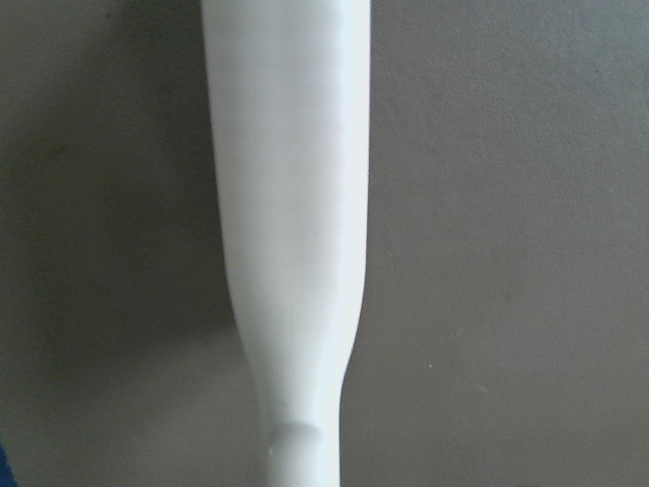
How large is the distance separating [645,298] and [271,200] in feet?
0.548

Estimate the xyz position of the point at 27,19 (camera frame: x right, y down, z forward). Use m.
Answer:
(-0.107, -0.080, 0.167)

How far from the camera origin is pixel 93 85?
0.173 m

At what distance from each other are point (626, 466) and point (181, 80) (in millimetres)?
256

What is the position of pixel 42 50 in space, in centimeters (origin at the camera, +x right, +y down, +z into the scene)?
(-10.3, -7.0, 17.0)

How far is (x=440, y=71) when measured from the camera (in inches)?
6.69

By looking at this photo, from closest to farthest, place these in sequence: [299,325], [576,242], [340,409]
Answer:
1. [299,325]
2. [576,242]
3. [340,409]

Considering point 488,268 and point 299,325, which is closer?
point 299,325

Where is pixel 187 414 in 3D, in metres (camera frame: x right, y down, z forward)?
(-0.062, 0.078, 0.212)

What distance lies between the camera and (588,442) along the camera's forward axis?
0.212 meters

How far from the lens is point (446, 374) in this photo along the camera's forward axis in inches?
8.03

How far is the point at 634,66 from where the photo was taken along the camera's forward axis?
0.168 meters

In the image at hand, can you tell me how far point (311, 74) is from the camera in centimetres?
11.6

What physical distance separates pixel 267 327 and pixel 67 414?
0.144 m

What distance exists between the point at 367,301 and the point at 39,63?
0.155 meters

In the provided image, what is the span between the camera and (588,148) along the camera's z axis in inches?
6.95

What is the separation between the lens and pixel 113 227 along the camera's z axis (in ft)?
0.618

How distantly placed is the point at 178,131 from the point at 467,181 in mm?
112

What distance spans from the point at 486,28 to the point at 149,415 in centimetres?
21.2

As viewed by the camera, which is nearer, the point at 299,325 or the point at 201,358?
the point at 299,325

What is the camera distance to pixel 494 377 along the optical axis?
20.4cm

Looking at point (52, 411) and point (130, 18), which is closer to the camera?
point (130, 18)

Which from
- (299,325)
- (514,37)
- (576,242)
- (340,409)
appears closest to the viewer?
(299,325)
